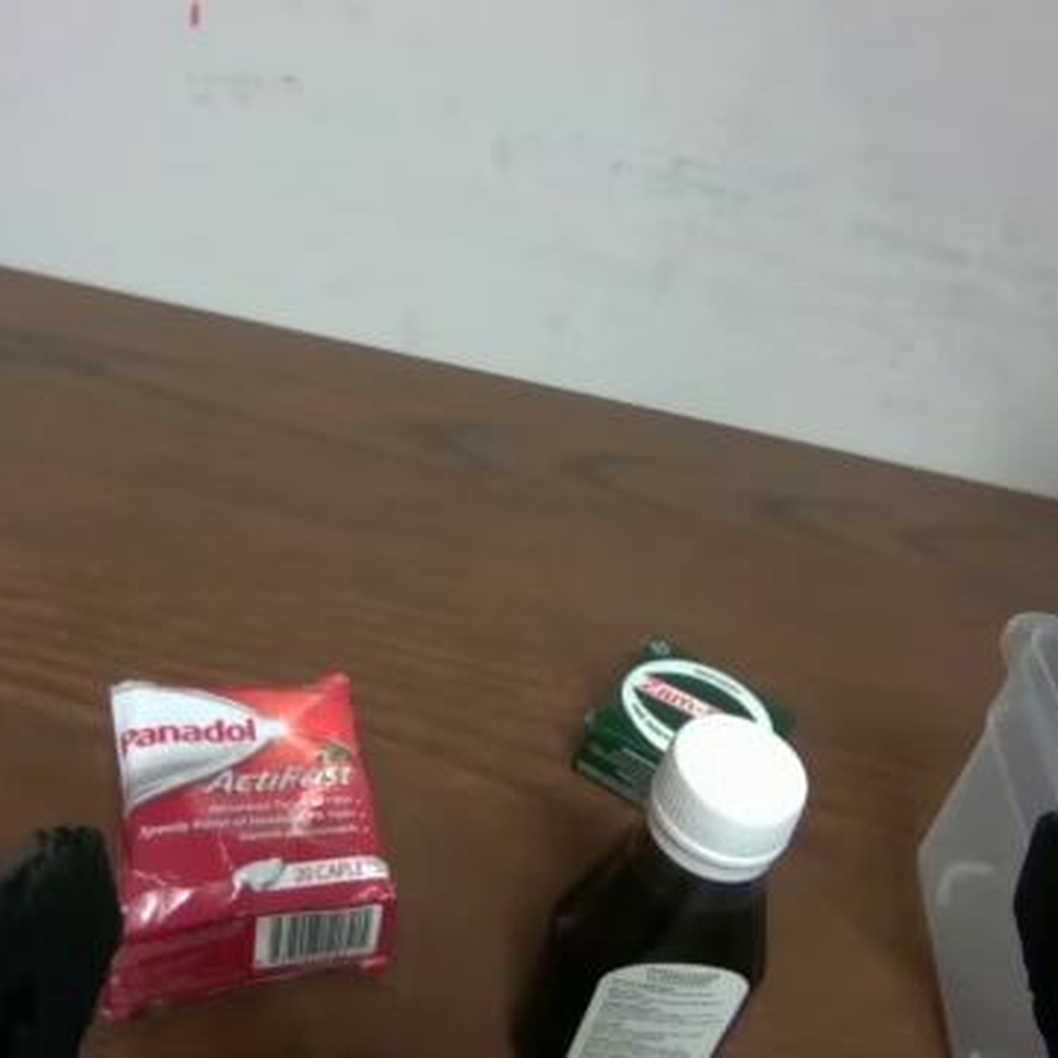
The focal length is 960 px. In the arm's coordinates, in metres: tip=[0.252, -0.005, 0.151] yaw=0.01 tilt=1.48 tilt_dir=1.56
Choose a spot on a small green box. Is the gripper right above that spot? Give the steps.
Small green box: pixel (671, 689)
Spot straight below the gripper: below the image
Gap right in the image ≈ 0.081 m
Gap up in the image ≈ 0.204 m
Image right, in the arm's axes = (cos(yaw), sin(yaw)) = (cos(0.01), sin(0.01)) = (1.000, 0.010)
Image up, in the arm's axes = (-sin(yaw), cos(yaw)) = (-0.010, 1.000)
Move = gap right × image right + gap up × image up = 0.081 × (1.000, 0.010) + 0.204 × (-0.010, 1.000) = (0.079, 0.205) m
Goal = tip + move = (0.252, -0.005) + (0.079, 0.205) = (0.331, 0.200) m
Distance to move = √(0.079² + 0.205²) = 0.220 m
Lined up (within 0.02 m)? 0.220 ≥ 0.02, so no
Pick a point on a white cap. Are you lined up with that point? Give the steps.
White cap: pixel (730, 777)
Spot straight below the gripper: below the image
Gap right in the image ≈ 0.053 m
Gap up in the image ≈ 0.076 m
Image right, in the arm's axes = (cos(yaw), sin(yaw)) = (cos(0.01), sin(0.01)) = (1.000, 0.010)
Image up, in the arm's axes = (-sin(yaw), cos(yaw)) = (-0.010, 1.000)
Move = gap right × image right + gap up × image up = 0.053 × (1.000, 0.010) + 0.076 × (-0.010, 1.000) = (0.052, 0.077) m
Goal = tip + move = (0.252, -0.005) + (0.052, 0.077) = (0.304, 0.072) m
Distance to move = √(0.052² + 0.077²) = 0.093 m
Lined up (within 0.02 m)? 0.093 ≥ 0.02, so no
